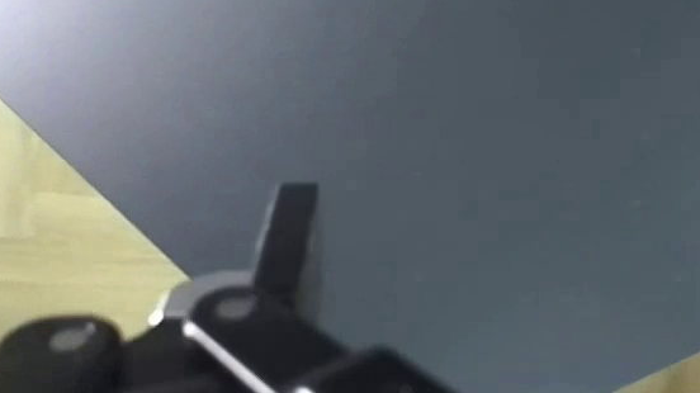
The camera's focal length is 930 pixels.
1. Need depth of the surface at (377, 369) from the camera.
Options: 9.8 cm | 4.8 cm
9.8 cm
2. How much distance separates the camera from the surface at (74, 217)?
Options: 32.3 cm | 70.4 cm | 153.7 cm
153.7 cm
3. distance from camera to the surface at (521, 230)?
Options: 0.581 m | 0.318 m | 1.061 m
0.581 m
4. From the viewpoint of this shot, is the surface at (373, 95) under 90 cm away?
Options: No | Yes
Yes
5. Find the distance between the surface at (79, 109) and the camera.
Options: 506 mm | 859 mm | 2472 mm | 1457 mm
506 mm
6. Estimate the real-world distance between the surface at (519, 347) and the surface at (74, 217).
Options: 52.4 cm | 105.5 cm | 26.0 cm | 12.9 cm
105.5 cm
